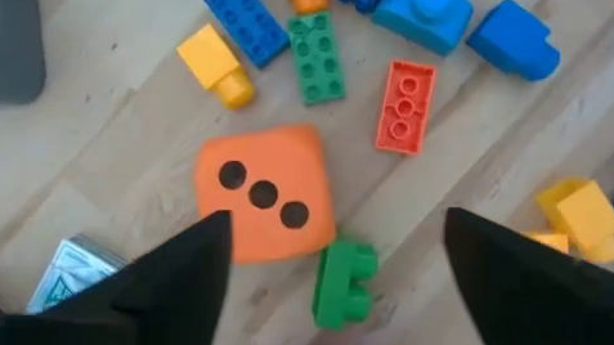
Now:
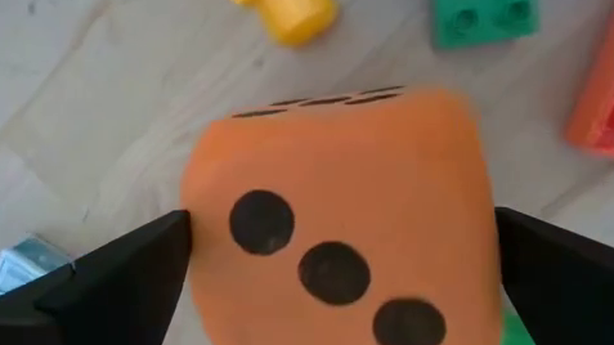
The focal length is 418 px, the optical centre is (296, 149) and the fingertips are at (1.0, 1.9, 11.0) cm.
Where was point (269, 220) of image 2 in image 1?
[235, 173]
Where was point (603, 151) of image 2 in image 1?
[382, 147]
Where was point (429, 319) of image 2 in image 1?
[302, 210]
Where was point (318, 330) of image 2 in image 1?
[256, 220]
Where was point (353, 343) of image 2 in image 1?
[271, 223]
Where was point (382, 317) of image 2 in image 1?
[284, 210]
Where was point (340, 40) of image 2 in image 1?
[258, 106]
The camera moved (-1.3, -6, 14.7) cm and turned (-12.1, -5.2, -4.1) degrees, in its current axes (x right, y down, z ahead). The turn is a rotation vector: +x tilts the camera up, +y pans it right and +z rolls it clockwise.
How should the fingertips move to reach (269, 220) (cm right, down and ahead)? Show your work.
Same point in image 1: (235, 173)
Lens distortion: small
Corrected for the turn = (235, 173) rotated by (12.1, 5.2, 4.1) degrees = (275, 81)
Shift in y = 81 - 220 = -139 px
Pixels from centre = 81 - 149 = -68 px
Depth = (focal length × move down - pixels from centre × move ahead) / shift = (418 × (-6) - (-68) × 14.7) / (-139) = (-2508 - (-999.6)) / (-139) = -1508.4 / (-139) = 10.9 cm
Right of the camera = (x - centre x) × depth / focal length = (269 - 296) × 10.9 / 418 = -0.7 cm
Down from the camera = (y - centre y) × depth / focal length = (220 - 149) × 10.9 / 418 = 1.9 cm
From the fingertips = (right, down, depth) - fingertips = (-0.7, 1.9, 10.9) - (1.0, 1.9, 11.0) = (-1.7, 0.0, -0.1) cm
Would closing now pinch that exact spot? yes
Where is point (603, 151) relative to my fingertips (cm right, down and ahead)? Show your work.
Same point in image 1: (382, 147)
Lens distortion: small
Corrected for the turn = (382, 147) rotated by (12.1, 5.2, 4.1) degrees = (428, 64)
Shift in x = 428 - 603 = -175 px
Pixels from centre = 428 - 296 = 132 px
Depth = (focal length × move right - pixels from centre × move ahead) / shift = (418 × (-1.3) - 132 × 14.7) / (-175) = (-543.4 - 1940.4) / (-175) = -2483.8 / (-175) = 14.2 cm
Right of the camera = (x - centre x) × depth / focal length = (603 - 296) × 14.2 / 418 = 10.4 cm
Down from the camera = (y - centre y) × depth / focal length = (151 - 149) × 14.2 / 418 = 0.1 cm
From the fingertips = (right, down, depth) - fingertips = (10.4, 0.1, 14.2) - (1.0, 1.9, 11.0) = (9.4, -1.8, 3.2) cm
Would closing now pinch that exact spot? no
